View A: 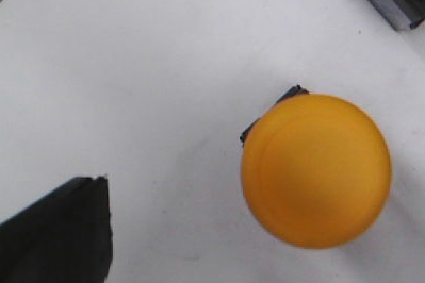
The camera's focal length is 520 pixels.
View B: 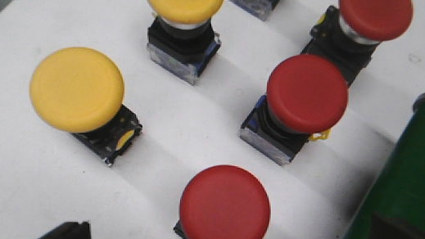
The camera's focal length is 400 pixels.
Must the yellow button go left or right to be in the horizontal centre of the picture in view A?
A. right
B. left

B.

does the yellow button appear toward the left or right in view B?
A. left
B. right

A.

